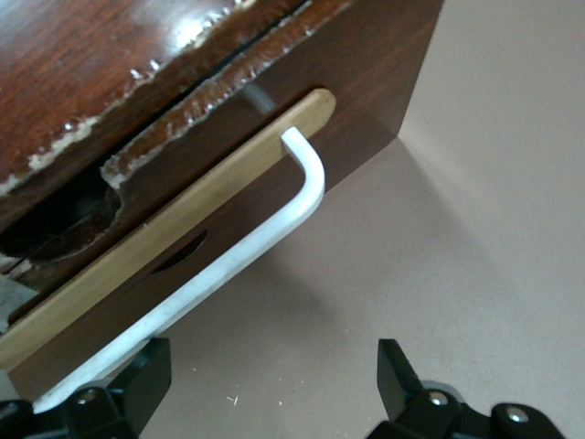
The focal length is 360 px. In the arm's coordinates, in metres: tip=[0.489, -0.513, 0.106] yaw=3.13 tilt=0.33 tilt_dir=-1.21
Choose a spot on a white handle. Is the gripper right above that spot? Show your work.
White handle: pixel (252, 246)
Going straight down, the gripper lands at: (300, 334)
Error right in the picture ≈ 0.000 m
Error up in the picture ≈ 0.045 m
Picture right, in the arm's axes = (cos(yaw), sin(yaw)) = (cos(3.13), sin(3.13)) = (-1.000, 0.012)
Picture up, in the arm's axes = (-sin(yaw), cos(yaw)) = (-0.012, -1.000)
Move = error right · picture right + error up · picture up = 0.000 · (-1.000, 0.012) + 0.045 · (-0.012, -1.000) = (-0.001, -0.045) m
Goal = tip + move = (0.489, -0.513) + (-0.001, -0.045) = (0.488, -0.558) m
Length of the move = √((-0.001)² + (-0.045)²) = 0.045 m
Lined up (within 0.02 m)? 0.045 ≥ 0.02, so no
